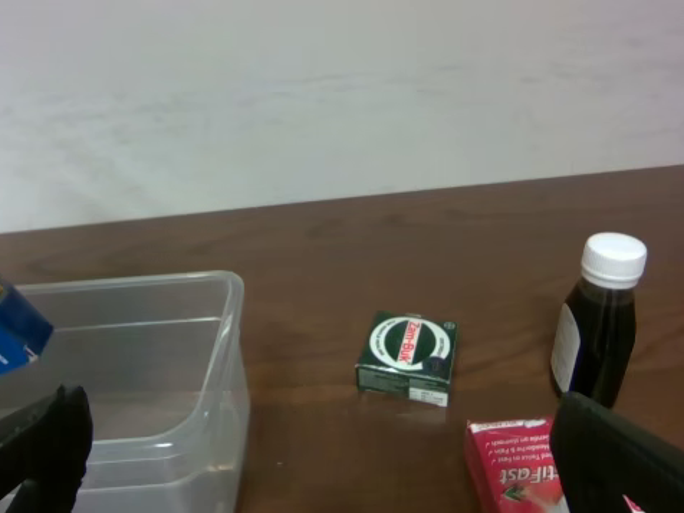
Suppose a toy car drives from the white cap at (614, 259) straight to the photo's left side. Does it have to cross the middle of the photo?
yes

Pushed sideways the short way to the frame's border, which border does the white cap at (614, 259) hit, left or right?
right

